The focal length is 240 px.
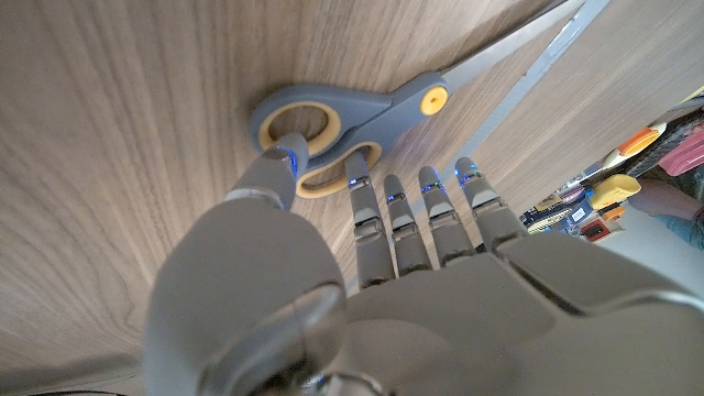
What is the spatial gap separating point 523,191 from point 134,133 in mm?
404

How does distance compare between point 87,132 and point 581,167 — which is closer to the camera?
point 87,132

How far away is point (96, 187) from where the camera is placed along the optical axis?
0.134m

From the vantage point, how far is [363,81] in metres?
0.134

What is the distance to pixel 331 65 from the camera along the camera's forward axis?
12.2cm

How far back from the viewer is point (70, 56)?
0.296 feet

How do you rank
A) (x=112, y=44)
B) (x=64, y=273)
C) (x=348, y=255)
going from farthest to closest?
(x=348, y=255)
(x=64, y=273)
(x=112, y=44)

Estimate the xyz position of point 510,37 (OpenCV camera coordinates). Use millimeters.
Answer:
(90, -90, 139)

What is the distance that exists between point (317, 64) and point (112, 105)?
91 mm

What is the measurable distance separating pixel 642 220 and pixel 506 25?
220.7 centimetres

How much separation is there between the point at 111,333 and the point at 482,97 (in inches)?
17.05

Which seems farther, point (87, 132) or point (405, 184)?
point (405, 184)

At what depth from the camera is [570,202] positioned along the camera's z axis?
0.649 meters

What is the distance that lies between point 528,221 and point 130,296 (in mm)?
659

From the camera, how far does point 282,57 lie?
0.370 ft

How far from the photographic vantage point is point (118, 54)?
0.094 meters

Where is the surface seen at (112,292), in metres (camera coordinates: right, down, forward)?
(-0.212, 0.066, 0.215)

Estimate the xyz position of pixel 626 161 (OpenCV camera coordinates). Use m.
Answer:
(0.721, -0.119, 0.644)

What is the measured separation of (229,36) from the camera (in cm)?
10.0

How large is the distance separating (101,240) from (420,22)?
0.759 feet

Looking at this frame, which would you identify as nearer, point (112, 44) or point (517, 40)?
point (112, 44)

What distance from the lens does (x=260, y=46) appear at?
106mm

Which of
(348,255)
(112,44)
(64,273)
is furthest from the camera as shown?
(348,255)
